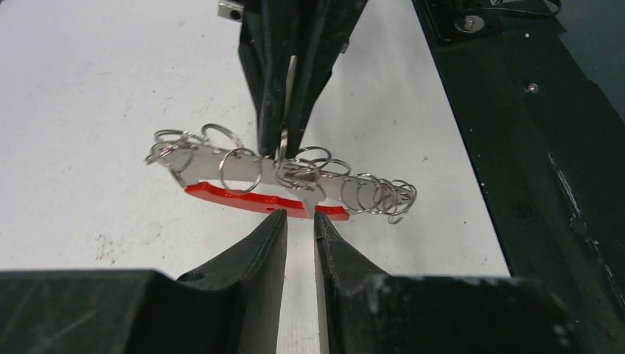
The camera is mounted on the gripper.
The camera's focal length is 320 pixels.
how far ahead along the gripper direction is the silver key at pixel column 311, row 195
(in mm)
22
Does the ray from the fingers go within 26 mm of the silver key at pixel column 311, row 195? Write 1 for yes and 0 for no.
1
